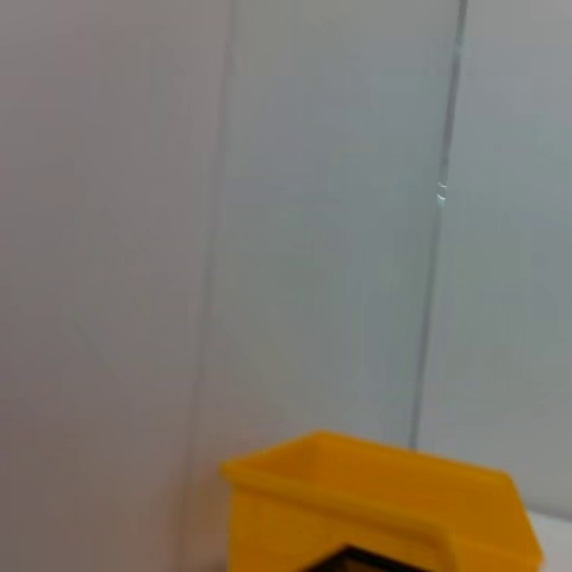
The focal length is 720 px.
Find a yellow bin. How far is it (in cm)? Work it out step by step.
Position in the image: (319, 495)
Endpoints: (231, 502), (520, 502)
Size in the image = 520 - 231 = 289 px
Actual size ≈ 22.3 cm
Distance from the camera = focal length × actual size / size in the image = 720 × 22.3 / 289 = 55.6 cm
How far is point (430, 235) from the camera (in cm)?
91.9
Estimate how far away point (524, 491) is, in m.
0.869
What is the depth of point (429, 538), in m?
0.468
